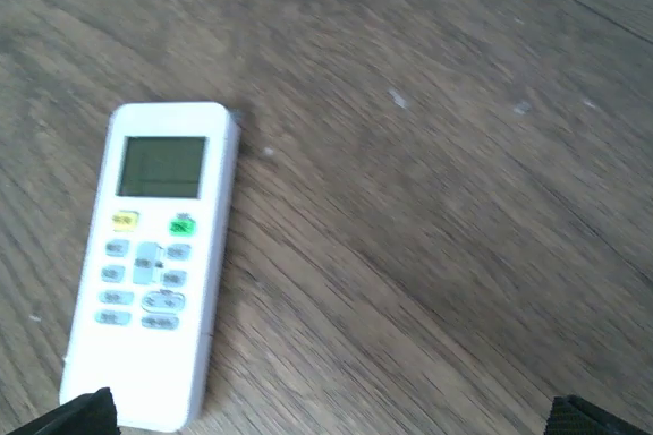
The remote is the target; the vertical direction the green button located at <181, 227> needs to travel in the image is down.
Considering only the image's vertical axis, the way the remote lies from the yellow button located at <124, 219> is down.
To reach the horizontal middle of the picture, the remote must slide right.
